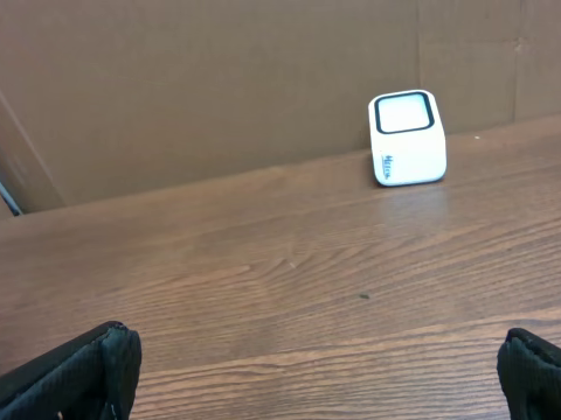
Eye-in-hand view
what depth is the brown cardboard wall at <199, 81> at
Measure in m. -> 0.607 m.
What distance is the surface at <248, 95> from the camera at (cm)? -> 60.9 cm.
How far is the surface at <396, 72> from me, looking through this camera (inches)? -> 22.1 in.
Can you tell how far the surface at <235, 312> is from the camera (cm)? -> 36.3 cm.
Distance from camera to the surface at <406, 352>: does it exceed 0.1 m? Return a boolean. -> True
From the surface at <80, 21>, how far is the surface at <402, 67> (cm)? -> 48.2 cm.
